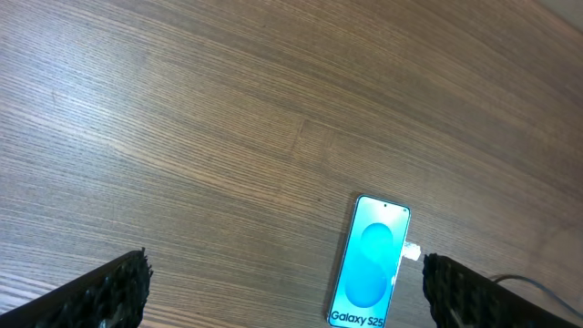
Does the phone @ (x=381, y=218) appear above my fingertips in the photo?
Yes.

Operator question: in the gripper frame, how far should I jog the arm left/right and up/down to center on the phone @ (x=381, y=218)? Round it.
Right: 0.10 metres; down: 0.13 metres.

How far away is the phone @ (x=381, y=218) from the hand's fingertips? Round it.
0.26 metres.

